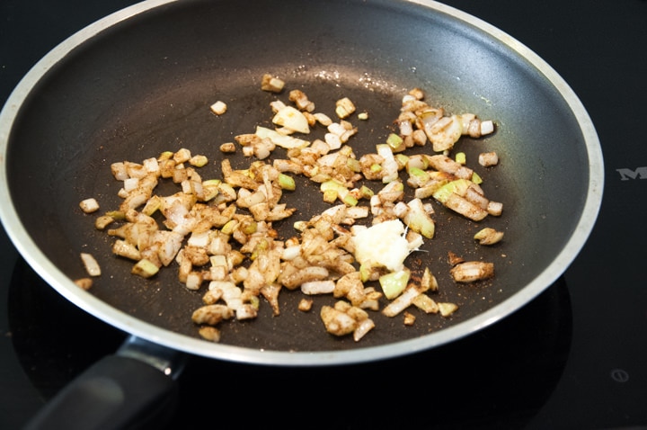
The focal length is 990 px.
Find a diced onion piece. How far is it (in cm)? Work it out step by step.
Location: (280, 138)
Edges: (256, 130), (306, 146)
Apparent size = √((306 − 256)² + (146 − 130)²) = 52 px
True size ≈ 2.3 cm
Distance from the camera = focal length × true size ÷ apparent size = 990 × 2.3 ÷ 52 = 43.8 cm
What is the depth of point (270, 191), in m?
0.405
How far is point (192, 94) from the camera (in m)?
0.448
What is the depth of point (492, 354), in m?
0.359
